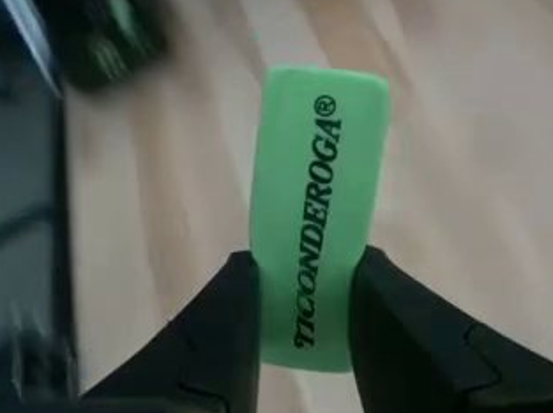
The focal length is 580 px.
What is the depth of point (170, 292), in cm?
37.6
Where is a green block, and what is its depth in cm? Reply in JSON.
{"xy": [317, 216], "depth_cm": 9.8}
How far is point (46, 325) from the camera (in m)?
0.407
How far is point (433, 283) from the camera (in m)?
0.304
